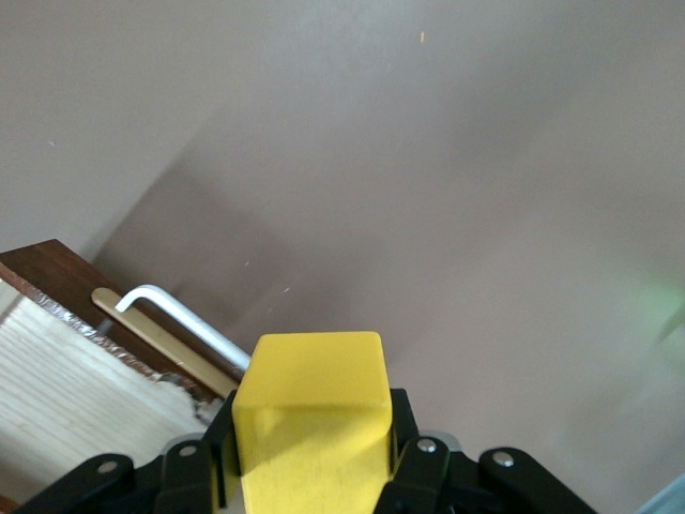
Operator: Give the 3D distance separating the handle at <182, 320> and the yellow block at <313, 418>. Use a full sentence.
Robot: Between the handle at <182, 320> and the yellow block at <313, 418>, the distance is 245 mm.
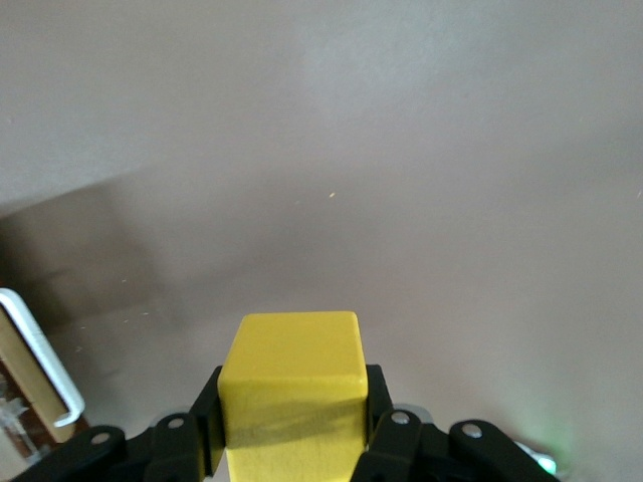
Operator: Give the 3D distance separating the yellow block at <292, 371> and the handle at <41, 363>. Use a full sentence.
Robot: Between the yellow block at <292, 371> and the handle at <41, 363>, the distance is 434 mm.
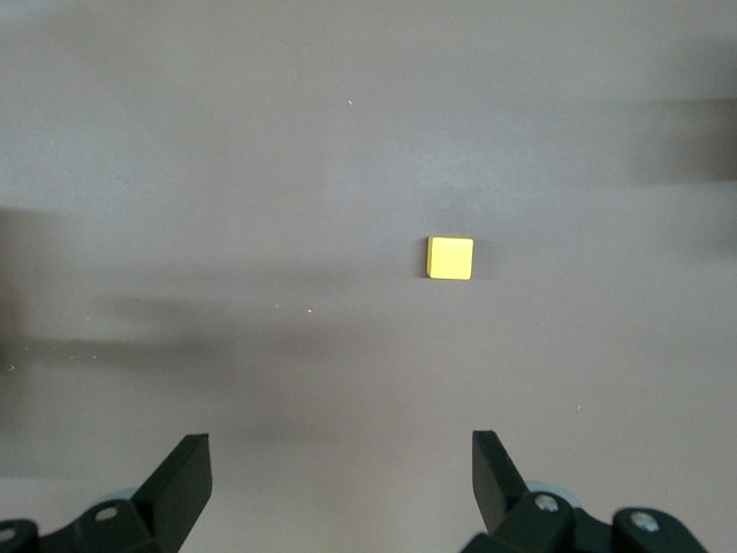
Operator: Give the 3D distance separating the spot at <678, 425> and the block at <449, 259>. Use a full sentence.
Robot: Between the spot at <678, 425> and the block at <449, 259>, the distance is 407 mm.
